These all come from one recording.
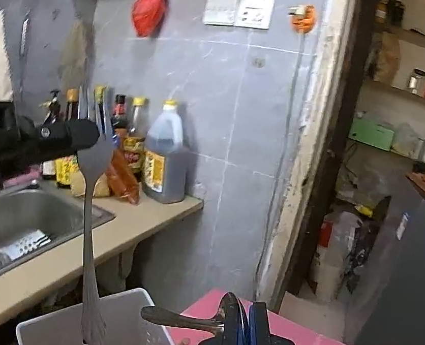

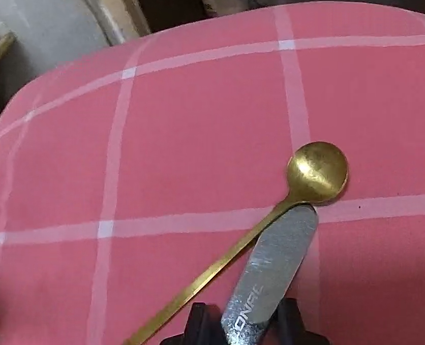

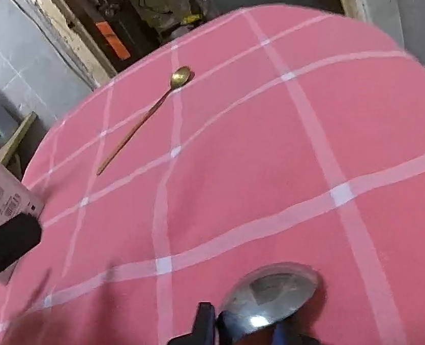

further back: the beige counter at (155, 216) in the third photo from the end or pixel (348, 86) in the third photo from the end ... Pixel (348, 86) in the third photo from the end.
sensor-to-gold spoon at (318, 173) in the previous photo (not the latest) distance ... 10.0 cm.
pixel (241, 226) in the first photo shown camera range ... 80.0 cm.
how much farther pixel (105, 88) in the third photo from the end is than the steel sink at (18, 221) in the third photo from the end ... 14.6 cm.
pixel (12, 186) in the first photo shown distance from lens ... 77.1 cm.
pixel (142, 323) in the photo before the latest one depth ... 9.9 cm.
